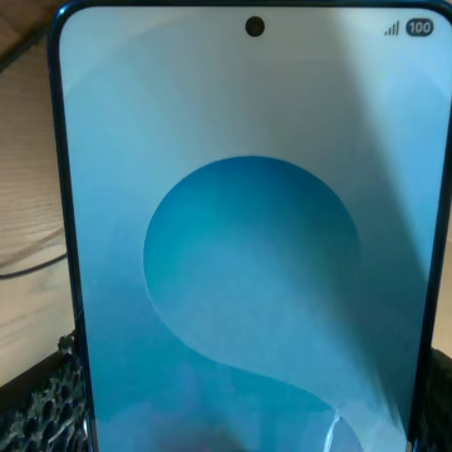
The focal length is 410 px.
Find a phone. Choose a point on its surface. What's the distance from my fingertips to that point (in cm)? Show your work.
Where the fingertips would meet: at (251, 371), depth: about 9.5 cm
Phone: at (259, 114), depth: about 7.6 cm
Ahead = object depth - fingertip depth = 7.6 - 9.5 = -1.9 cm
Right of the fingertips: about 0.2 cm
Down from the fingertips: about -5.5 cm
Straight-line distance = sqrt(ahead^2 + right^2 + down^2) = sqrt((-1.9)^2 + 0.2^2 + (-5.5)^2) = 5.8 cm
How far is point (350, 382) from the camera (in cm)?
8.9
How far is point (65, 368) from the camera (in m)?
0.09
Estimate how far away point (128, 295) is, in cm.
8.6
